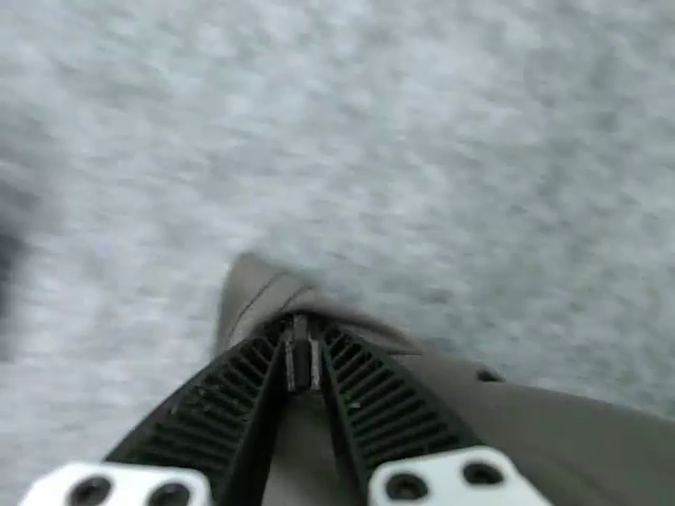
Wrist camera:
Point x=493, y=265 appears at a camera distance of 5.7in.
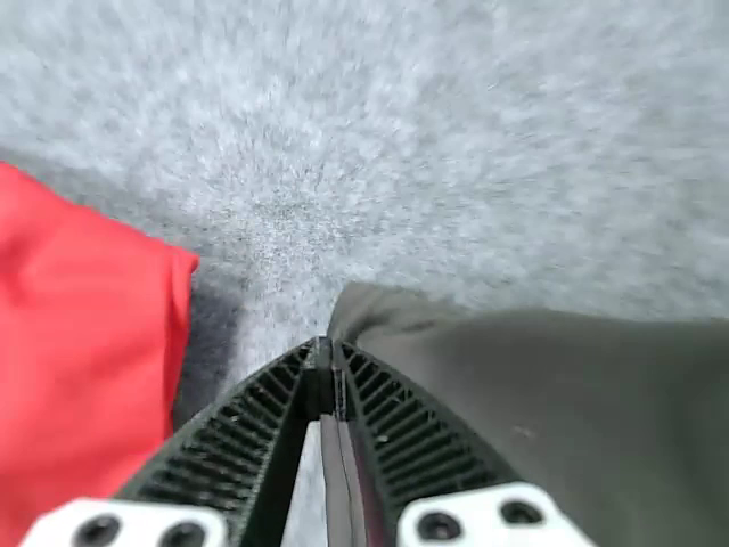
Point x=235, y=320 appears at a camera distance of 9.1in.
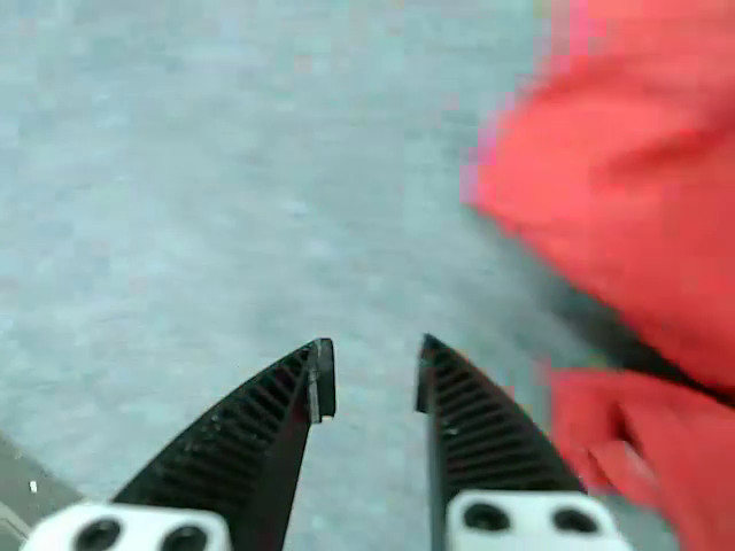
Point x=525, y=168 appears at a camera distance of 7.7in.
